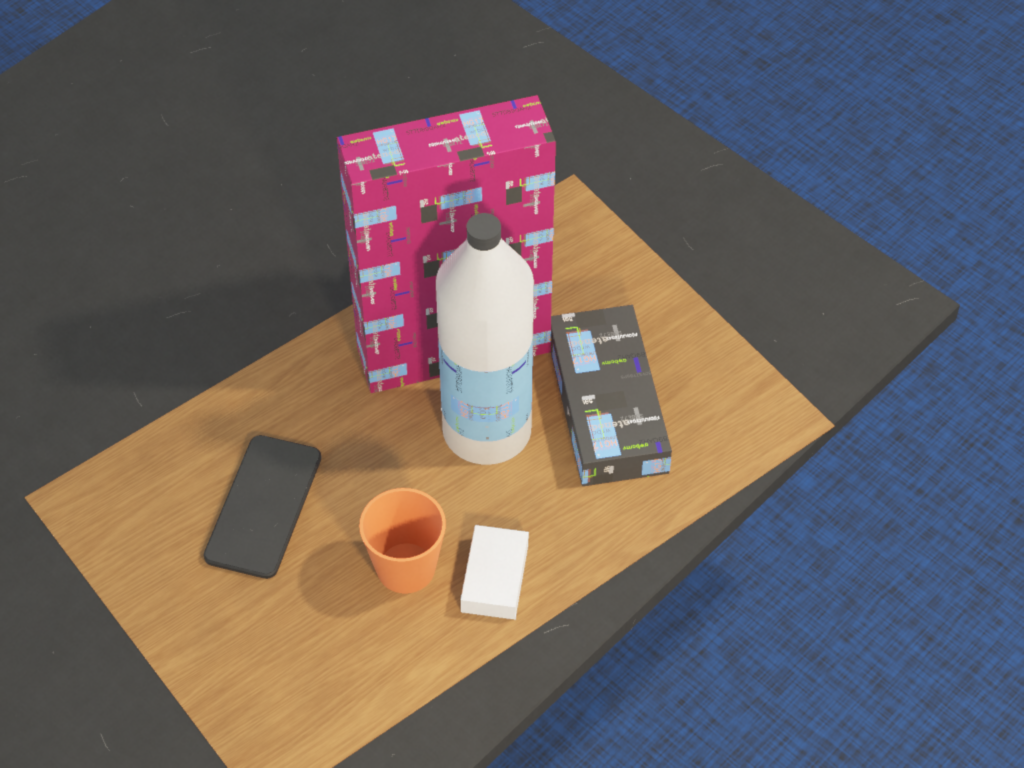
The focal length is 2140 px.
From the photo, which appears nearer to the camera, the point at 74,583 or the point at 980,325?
the point at 74,583

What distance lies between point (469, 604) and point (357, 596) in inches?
4.28

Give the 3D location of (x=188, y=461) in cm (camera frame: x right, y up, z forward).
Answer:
(-31.7, -7.6, 210.0)

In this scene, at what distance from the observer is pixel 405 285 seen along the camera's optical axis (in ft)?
6.637

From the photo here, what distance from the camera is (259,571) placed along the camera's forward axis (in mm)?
2018

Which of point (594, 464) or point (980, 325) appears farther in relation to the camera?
point (980, 325)

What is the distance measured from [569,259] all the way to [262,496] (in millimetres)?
425

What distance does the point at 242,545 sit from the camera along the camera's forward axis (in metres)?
2.035

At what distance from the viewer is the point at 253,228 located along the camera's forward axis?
2273 millimetres

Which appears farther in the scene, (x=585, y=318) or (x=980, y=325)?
(x=980, y=325)

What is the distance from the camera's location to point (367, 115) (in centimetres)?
236.7

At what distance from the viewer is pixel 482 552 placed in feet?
6.599

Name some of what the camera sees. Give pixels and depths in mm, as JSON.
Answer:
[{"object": "box", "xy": [494, 572], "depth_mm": 1999}, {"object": "cup", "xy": [403, 537], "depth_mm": 2034}]

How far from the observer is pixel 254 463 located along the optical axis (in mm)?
2089

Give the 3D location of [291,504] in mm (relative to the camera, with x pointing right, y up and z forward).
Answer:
(-212, -116, 2061)

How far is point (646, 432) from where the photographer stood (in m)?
2.069

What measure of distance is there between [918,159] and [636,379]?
133.0 cm

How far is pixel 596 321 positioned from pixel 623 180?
0.230 m
